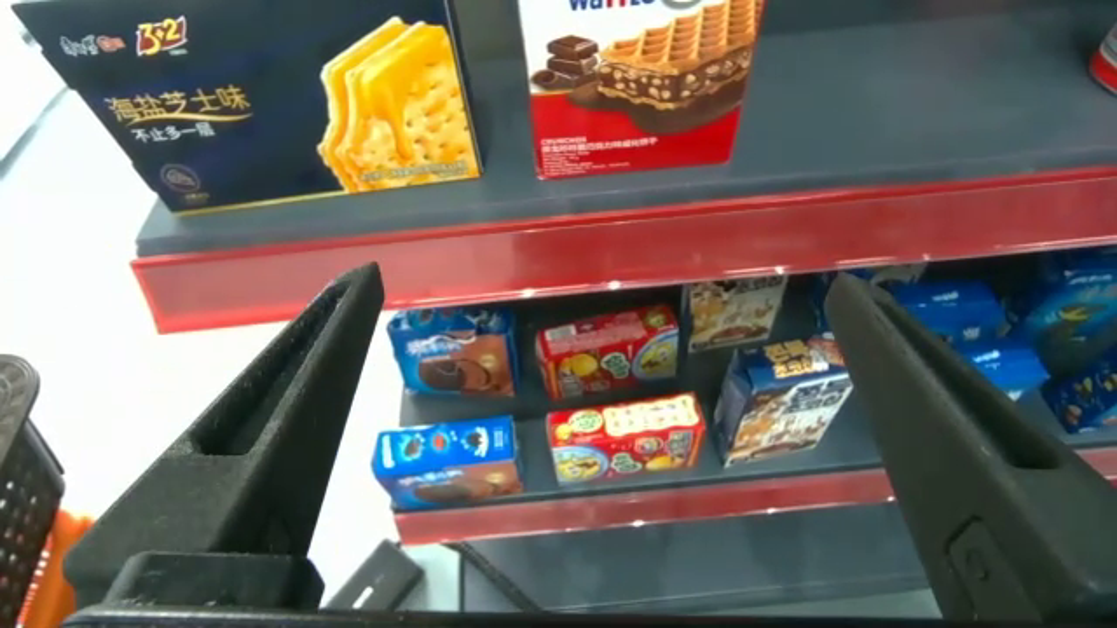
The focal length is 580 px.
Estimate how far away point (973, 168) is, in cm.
28.3
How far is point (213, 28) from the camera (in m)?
0.221
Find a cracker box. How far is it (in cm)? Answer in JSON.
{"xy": [288, 96], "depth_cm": 24.3}
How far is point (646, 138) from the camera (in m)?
0.266
